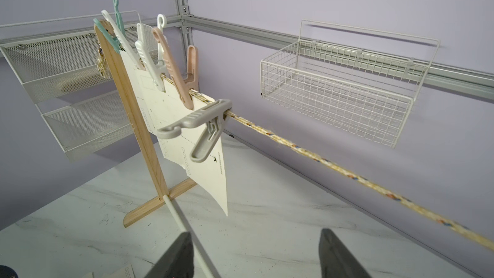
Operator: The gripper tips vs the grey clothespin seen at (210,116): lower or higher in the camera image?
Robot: lower
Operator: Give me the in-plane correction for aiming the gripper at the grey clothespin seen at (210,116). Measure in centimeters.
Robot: 3.3 cm left, 2.3 cm up
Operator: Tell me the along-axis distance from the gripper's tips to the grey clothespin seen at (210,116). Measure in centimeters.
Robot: 7.7 cm
